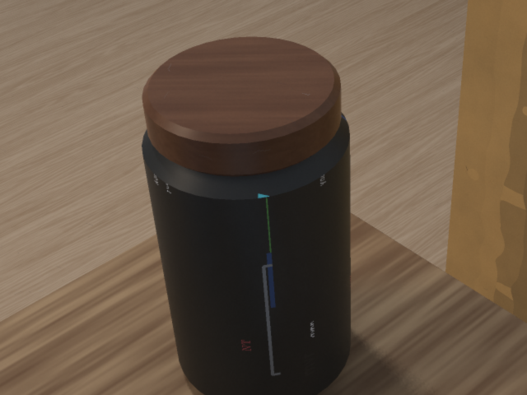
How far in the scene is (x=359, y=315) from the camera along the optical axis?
0.37 meters

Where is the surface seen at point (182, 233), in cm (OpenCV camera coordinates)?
(-2.5, 1.1, 28.2)

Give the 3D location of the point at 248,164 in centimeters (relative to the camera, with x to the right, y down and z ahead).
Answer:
(-0.4, -1.0, 26.1)

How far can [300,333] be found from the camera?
305 millimetres

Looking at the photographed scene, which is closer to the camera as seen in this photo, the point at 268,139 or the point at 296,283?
the point at 268,139

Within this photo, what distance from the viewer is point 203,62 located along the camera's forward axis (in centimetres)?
28.9

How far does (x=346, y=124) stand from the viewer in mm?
291

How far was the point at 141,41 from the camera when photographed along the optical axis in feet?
8.21

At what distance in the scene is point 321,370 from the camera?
0.32 metres

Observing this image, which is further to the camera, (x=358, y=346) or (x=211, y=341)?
(x=358, y=346)

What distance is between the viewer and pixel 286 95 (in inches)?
10.68

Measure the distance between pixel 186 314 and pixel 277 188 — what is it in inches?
2.65

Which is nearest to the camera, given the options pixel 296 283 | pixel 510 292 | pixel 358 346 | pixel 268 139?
pixel 268 139

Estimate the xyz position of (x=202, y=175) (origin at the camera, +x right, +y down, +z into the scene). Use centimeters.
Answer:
(-1.8, -0.6, 26.8)

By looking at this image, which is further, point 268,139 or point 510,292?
point 510,292

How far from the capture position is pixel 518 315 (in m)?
0.60

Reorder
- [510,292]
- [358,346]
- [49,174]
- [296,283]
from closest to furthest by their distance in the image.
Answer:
[296,283] < [358,346] < [510,292] < [49,174]

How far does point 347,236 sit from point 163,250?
0.06m

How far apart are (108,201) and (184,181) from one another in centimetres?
170.1

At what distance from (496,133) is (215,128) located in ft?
1.07

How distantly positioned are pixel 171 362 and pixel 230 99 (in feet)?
0.41

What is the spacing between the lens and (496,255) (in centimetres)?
59.4

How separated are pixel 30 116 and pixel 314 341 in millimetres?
2025
